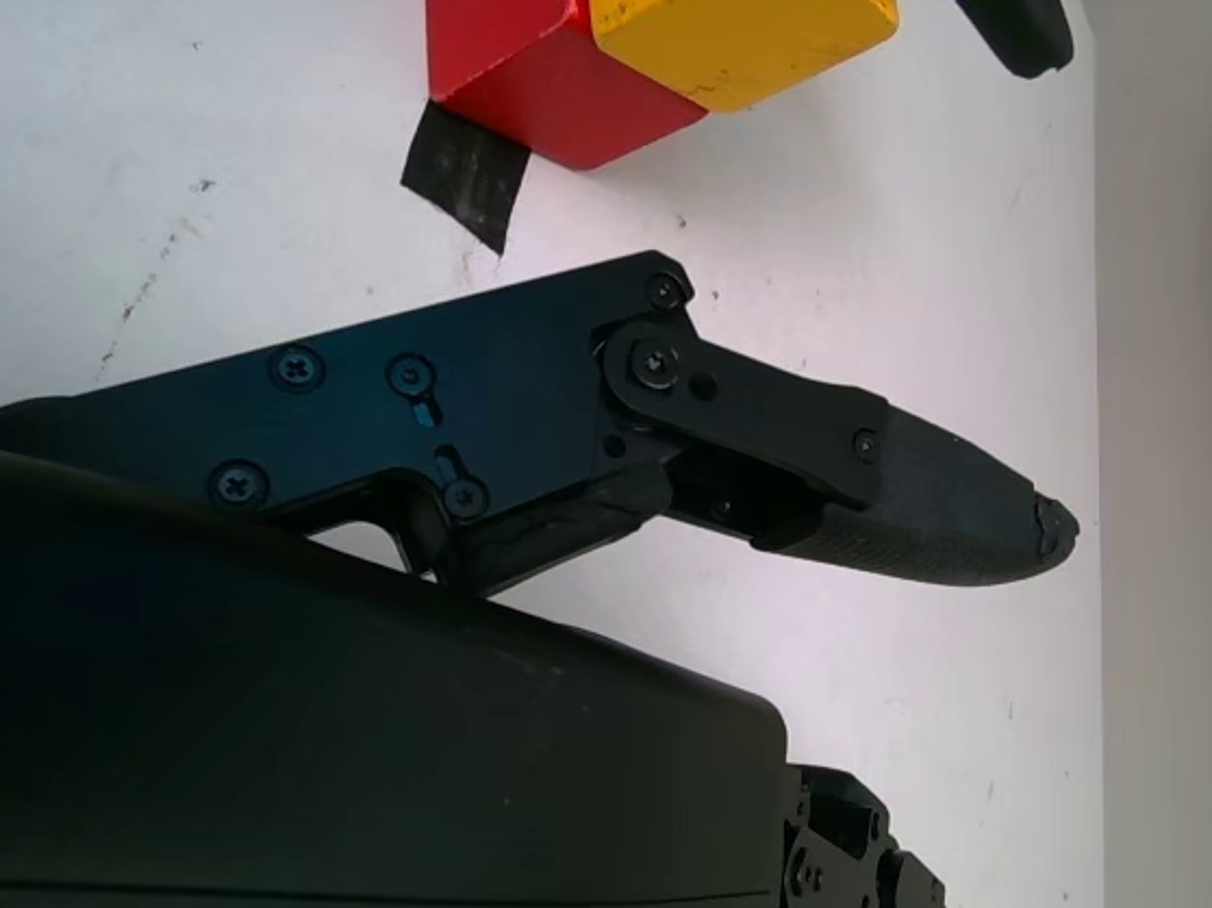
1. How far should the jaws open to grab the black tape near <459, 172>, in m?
Around 0.029 m.
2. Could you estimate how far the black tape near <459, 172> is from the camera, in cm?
Around 20.0 cm.
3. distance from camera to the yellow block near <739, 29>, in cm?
Around 17.0 cm.
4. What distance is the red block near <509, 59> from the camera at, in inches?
Around 7.0 in.
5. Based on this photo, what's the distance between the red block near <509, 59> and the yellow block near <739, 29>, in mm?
Around 49 mm.
